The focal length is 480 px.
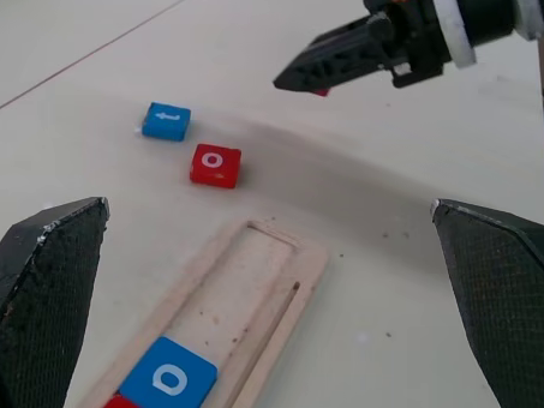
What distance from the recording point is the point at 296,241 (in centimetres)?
26.6

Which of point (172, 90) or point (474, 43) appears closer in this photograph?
point (474, 43)

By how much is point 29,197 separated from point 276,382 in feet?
0.554

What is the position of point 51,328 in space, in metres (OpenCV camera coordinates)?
(-0.034, 0.019, 0.071)

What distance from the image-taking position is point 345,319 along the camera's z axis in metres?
0.239

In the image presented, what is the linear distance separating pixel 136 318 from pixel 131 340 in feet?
0.041

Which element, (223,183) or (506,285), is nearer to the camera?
(506,285)

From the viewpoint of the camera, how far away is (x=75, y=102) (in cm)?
33.2

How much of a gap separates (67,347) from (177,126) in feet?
0.829

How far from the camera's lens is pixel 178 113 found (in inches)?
12.88

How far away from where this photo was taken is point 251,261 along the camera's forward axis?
0.833ft

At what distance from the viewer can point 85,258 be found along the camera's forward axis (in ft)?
0.286

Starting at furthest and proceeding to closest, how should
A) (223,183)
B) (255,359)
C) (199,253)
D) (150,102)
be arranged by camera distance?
(150,102) > (223,183) > (199,253) > (255,359)

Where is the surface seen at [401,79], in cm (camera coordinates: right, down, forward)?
(7.6, -7.3, 28.2)

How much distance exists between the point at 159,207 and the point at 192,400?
119mm

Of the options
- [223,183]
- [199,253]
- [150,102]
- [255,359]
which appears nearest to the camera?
[255,359]

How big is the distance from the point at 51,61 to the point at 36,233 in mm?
352

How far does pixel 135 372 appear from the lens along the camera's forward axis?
19.0 cm

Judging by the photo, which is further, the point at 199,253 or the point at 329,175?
the point at 329,175

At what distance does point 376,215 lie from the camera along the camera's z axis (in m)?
0.299

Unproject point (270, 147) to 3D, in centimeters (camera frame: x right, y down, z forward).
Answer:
(-0.1, -4.0, 33.4)

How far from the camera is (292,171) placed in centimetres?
31.8
